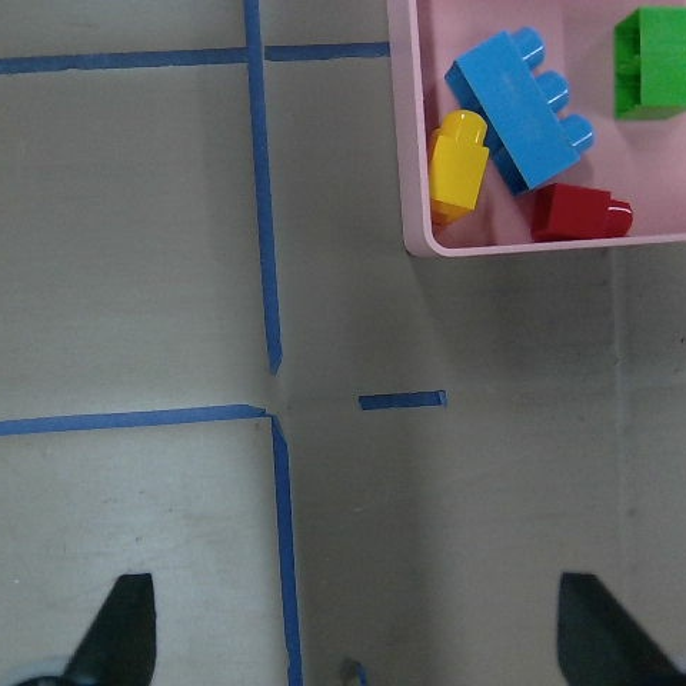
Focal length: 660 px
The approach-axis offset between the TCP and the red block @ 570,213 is 27.9cm.
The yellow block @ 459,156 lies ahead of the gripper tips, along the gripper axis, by 26.5cm.
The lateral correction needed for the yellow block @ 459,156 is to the right.
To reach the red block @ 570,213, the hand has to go right.
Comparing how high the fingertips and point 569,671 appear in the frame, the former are higher.
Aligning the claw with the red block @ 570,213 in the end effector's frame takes 15.2cm to the right and 11.1cm up.
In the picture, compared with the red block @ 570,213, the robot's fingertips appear lower.
